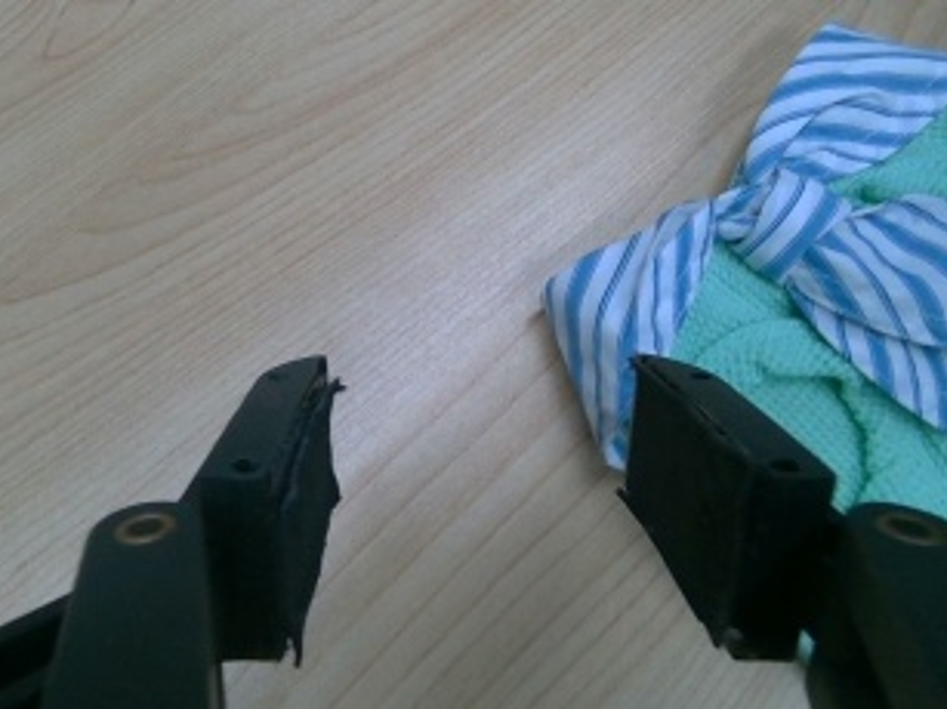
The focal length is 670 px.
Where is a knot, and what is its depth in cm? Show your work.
Location: (775, 214)
Edges: (737, 252), (809, 180)
Apparent size = √((809 - 737)² + (252 - 180)²) = 102 px
Actual size ≈ 2.4 cm
Depth = focal length × actual size / apparent size = 670 × 2.4 / 102 = 15.8 cm
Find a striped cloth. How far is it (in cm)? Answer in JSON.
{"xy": [920, 285], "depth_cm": 16.1}
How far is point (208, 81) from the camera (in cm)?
19.0
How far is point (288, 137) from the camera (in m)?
0.187
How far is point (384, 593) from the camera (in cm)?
16.1
